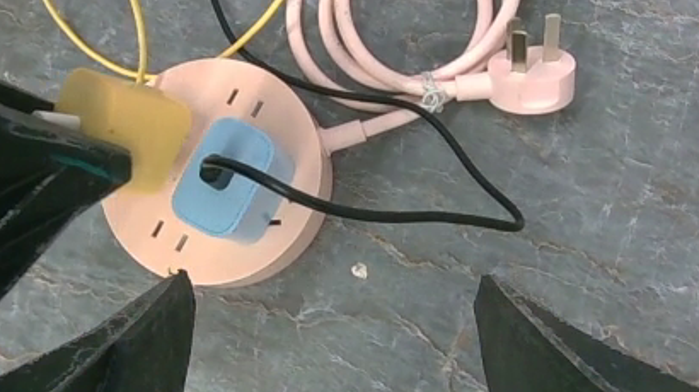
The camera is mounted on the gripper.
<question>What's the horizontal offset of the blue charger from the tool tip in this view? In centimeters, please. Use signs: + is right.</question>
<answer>-3.6</answer>
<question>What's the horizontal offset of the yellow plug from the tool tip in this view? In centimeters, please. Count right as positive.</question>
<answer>-8.2</answer>
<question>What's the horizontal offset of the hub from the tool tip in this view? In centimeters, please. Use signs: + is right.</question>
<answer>-3.2</answer>
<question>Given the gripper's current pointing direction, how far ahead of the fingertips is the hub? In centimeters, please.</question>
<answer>8.6</answer>
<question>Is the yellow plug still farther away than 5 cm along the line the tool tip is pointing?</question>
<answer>yes</answer>
